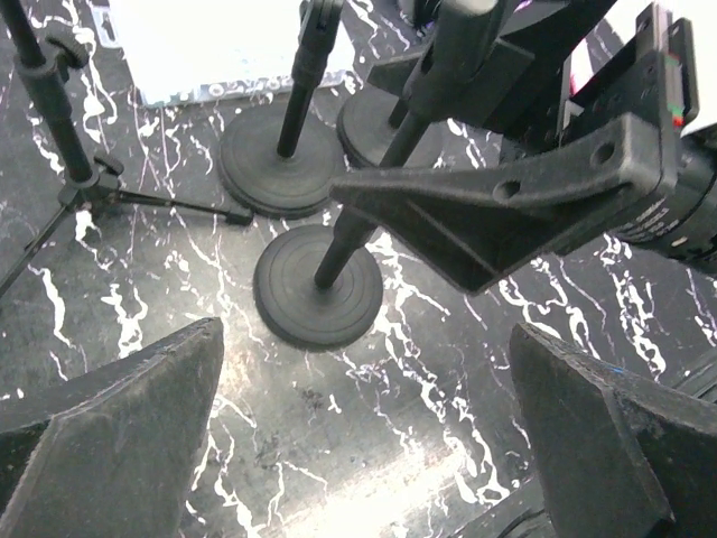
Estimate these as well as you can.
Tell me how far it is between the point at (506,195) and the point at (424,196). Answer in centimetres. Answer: 3.4 centimetres.
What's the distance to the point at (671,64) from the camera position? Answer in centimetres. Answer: 15.6 centimetres.
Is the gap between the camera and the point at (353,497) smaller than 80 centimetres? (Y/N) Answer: Y.
